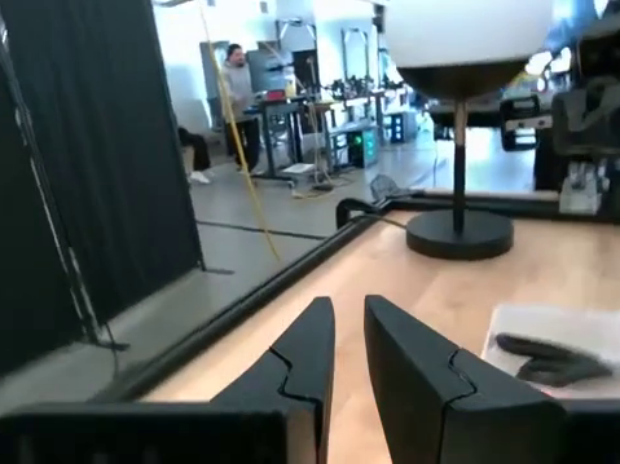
Prompt: So which is further, point <298, 420> or point <104, 104>? Return JSON.
Response: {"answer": "point <104, 104>"}

Prompt: camera to point <172, 297> longer than camera to point <282, 229>? Return JSON.
Response: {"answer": false}

Prompt: Let me know the depth of point <361, 40>. (Unit: meters) No need to be exact. Return JSON.
Response: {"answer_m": 5.0}

Prompt: Depth reading at point <126, 195> (meters)? No need to be exact. Return JSON.
Response: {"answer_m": 2.3}

Prompt: Estimate the camera's range to point <168, 128>. (Unit: meters) No need to be exact. Return JSON.
Response: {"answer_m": 2.5}

Prompt: Please compute the straight-line distance between point <361, 40> and point <172, 297>. (Unit: meters) No need to be exact. Return JSON.
Response: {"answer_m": 4.0}

Prompt: How far apart, point to point, are point <104, 104> and point <298, 420> (meters)? No need to be exact. Return JSON.
Response: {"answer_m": 2.4}

